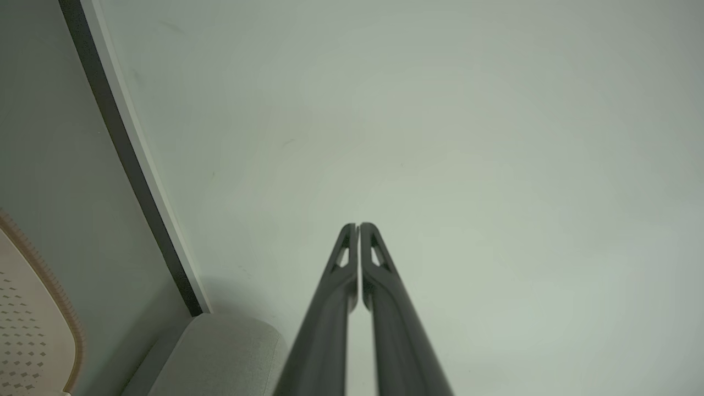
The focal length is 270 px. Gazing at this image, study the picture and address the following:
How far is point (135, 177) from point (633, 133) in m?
1.081

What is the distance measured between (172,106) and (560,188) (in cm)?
84.6

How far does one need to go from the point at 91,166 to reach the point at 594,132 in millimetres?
1009

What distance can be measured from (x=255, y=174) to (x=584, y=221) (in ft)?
2.611

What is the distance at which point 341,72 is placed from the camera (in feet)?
1.603

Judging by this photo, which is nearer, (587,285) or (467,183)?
(467,183)

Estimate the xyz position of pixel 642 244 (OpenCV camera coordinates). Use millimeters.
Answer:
(774, 91, 676)

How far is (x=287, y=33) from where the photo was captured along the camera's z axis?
457 mm

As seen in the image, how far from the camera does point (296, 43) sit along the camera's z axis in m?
0.464

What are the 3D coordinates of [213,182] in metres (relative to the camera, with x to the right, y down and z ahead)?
(-0.313, -0.062, 0.602)

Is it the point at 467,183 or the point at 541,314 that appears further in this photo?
the point at 541,314

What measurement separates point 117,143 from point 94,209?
0.146 metres

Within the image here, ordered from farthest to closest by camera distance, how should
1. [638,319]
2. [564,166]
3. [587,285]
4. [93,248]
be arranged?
[638,319], [587,285], [564,166], [93,248]

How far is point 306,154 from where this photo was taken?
569mm

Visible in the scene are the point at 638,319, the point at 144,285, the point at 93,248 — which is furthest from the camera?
the point at 638,319

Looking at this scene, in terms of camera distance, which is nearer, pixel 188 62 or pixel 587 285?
pixel 188 62

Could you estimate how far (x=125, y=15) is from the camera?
0.437 metres

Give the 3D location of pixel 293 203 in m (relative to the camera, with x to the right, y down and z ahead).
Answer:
(-0.136, -0.015, 0.630)

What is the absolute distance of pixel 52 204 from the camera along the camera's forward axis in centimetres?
42.8

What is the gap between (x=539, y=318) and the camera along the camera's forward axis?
832mm

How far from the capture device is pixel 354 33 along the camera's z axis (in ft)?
1.501

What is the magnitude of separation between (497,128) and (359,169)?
29.2 centimetres

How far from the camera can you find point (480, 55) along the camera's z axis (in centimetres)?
47.2
